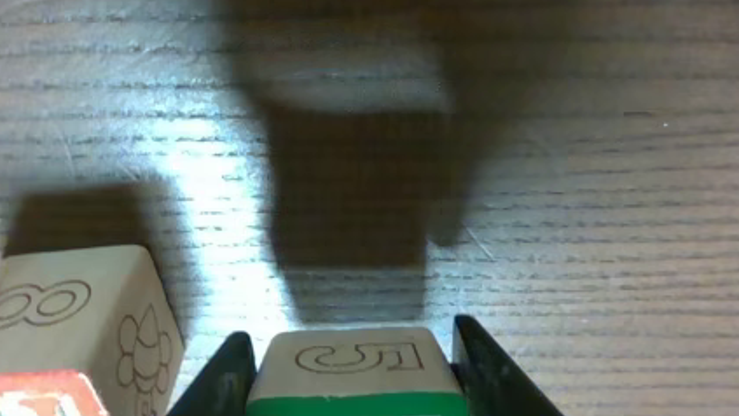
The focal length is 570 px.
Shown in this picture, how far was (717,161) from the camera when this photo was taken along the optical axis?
0.100 m

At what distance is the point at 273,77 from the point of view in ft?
0.292

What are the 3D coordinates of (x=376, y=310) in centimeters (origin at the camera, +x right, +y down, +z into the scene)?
(0.1, 2.0, 11.6)

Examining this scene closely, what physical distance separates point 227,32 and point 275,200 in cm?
3.1

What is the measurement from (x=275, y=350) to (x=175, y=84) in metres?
0.045

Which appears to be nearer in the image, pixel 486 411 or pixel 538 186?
pixel 486 411

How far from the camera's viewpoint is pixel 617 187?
0.336ft

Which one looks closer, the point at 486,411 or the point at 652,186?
the point at 486,411

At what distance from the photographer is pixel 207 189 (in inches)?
3.93

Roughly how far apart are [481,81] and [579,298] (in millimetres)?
51

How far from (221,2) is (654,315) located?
102 mm

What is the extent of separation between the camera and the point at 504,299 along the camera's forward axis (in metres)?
0.115

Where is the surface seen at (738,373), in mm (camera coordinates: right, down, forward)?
(79, 35, 128)

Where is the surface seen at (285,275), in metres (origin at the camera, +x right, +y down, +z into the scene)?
(-0.016, 0.013, 0.111)

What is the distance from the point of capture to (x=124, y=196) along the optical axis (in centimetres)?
10.0

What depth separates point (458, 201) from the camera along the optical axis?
0.337 feet

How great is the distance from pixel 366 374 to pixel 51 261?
0.064 meters

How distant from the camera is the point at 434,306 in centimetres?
11.6

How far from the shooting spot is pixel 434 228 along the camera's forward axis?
0.347 ft

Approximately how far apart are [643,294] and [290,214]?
2.80 inches

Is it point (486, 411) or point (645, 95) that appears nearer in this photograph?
point (486, 411)
